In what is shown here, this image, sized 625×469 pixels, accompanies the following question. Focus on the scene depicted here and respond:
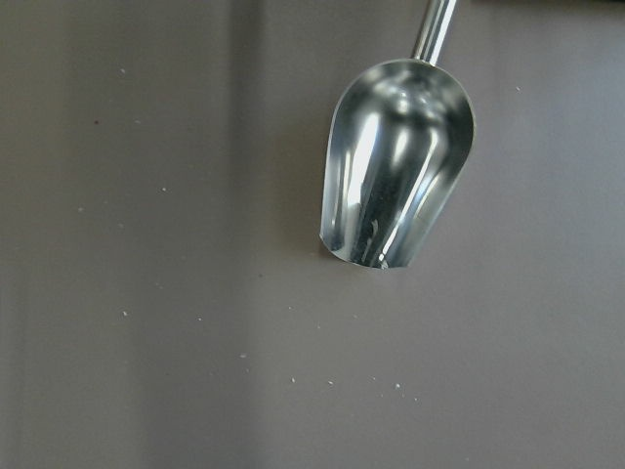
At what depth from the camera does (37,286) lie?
342mm

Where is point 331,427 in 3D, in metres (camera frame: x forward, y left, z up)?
(0.350, -0.014, -0.151)

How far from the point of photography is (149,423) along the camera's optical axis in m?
0.346

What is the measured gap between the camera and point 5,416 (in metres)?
0.343

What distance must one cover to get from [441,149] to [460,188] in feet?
0.147

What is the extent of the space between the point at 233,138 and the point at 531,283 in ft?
0.837

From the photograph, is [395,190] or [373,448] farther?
[373,448]

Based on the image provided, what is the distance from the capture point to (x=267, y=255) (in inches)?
13.58

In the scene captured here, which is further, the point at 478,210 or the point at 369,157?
the point at 478,210

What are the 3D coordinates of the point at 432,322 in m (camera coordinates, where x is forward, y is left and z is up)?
(0.349, -0.092, -0.070)

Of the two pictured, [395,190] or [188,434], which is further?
[188,434]

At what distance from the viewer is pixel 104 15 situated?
0.337 m

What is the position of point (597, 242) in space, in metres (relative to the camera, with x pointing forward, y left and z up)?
(0.351, -0.221, -0.008)

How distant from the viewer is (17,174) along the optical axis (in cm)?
33.9

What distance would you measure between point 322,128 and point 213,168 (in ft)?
0.290

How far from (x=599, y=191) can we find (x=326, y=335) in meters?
0.239

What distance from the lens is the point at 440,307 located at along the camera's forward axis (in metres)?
0.349

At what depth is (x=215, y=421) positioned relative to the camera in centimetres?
34.7

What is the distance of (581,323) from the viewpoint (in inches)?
13.86

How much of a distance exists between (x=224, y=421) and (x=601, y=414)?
29.6 cm

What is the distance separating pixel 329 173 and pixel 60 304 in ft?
0.743
